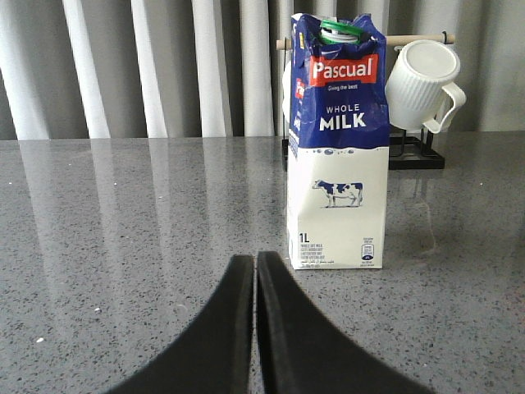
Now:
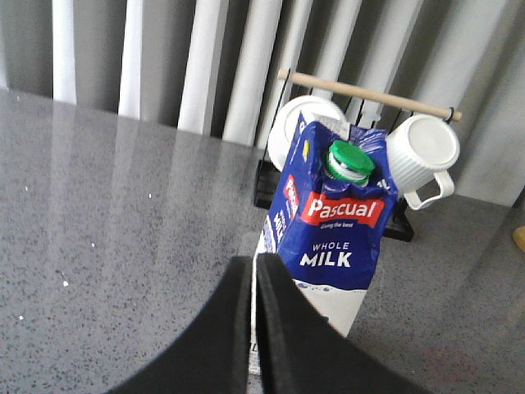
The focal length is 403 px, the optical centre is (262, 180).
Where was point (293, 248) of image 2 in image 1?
[309, 117]
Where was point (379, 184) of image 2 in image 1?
[369, 40]
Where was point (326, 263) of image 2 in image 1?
[344, 126]
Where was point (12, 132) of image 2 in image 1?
[61, 163]
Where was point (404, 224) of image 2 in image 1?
[433, 155]
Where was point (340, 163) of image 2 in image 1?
[331, 32]
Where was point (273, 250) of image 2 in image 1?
[298, 142]
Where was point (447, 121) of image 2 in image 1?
[442, 43]
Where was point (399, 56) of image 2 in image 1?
[385, 12]
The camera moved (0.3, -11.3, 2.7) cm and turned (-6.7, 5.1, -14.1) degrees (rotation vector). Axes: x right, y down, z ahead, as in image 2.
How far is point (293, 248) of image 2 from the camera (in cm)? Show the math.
Same point in image 1: (309, 117)
Lens distortion: small
Corrected for the turn = (309, 117) rotated by (6.7, -5.1, 14.1) degrees = (294, 78)
Shift in y = 78 − 248 = -170 px
Pixels from centre = 78 − 180 = -102 px
Depth = (focal length × move down − pixels from centre × move ahead) ÷ shift = (403 × (-11.3) − (-102) × 2.7) ÷ (-170) = (-4553.9 − (-275.4)) ÷ (-170) = -4278.5 ÷ (-170) = 25.2 cm
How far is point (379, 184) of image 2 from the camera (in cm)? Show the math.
Same point in image 1: (369, 40)
Lens distortion: small
Corrected for the turn = (369, 40) rotated by (6.7, -5.1, 14.1) degrees = (373, 16)
Shift in y = 16 − 184 = -168 px
Pixels from centre = 16 − 180 = -164 px
Depth = (focal length × move down − pixels from centre × move ahead) ÷ shift = (403 × (-11.3) − (-164) × 2.7) ÷ (-168) = (-4553.9 − (-442.8)) ÷ (-168) = -4111.1 ÷ (-168) = 24.5 cm
